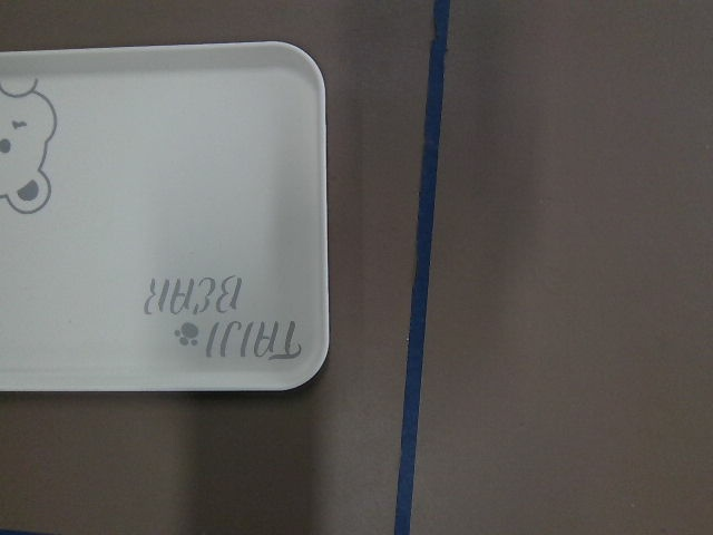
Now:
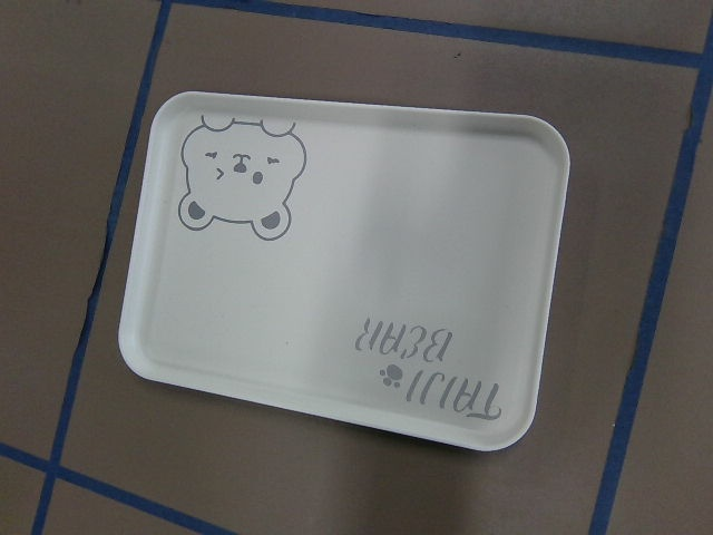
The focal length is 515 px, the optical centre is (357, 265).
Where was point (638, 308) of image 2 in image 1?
[413, 222]
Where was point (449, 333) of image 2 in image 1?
[238, 279]
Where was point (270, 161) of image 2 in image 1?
[15, 125]
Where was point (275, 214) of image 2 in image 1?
[32, 183]
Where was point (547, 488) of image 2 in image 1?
[356, 413]
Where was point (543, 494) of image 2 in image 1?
[353, 419]
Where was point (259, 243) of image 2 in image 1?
[18, 218]
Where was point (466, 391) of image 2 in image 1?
[264, 335]
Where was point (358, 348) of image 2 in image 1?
[147, 312]
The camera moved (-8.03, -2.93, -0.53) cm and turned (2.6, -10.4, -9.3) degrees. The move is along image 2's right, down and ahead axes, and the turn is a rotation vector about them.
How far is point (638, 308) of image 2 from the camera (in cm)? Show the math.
Same point in image 1: (413, 222)
Lens distortion: small
Corrected for the turn = (413, 222) rotated by (-2.6, 10.4, 9.3) degrees = (515, 262)
Parallax in x = 515 − 638 = -123 px
Pixels from centre = 515 − 357 = 158 px
Depth = (focal length × move right − pixels from centre × move ahead) / parallax = (515 × (-8.03) − 158 × (-0.53)) / (-123) = (-4135.45 − (-83.74)) / (-123) = -4051.71 / (-123) = 32.9 cm
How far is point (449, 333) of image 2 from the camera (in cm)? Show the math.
Same point in image 1: (238, 279)
Lens distortion: small
Corrected for the turn = (238, 279) rotated by (-2.6, 10.4, 9.3) degrees = (330, 290)
Parallax in x = 330 − 449 = -119 px
Pixels from centre = 330 − 357 = -27 px
Depth = (focal length × move right − pixels from centre × move ahead) / parallax = (515 × (-8.03) − (-27) × (-0.53)) / (-119) = (-4135.45 − 14.31) / (-119) = -4149.76 / (-119) = 34.9 cm
